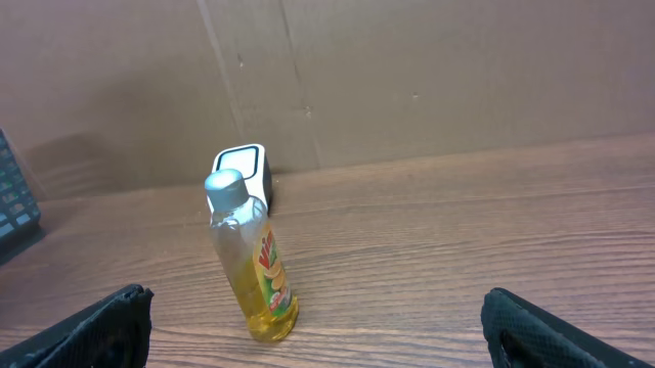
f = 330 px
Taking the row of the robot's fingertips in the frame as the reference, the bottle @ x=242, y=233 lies above it.
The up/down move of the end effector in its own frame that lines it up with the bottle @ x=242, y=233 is 7.4 cm down.
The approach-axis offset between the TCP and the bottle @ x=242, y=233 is 15.0 cm.
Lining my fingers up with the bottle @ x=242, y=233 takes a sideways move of 6.6 cm left.
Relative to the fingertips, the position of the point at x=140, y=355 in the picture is lower.
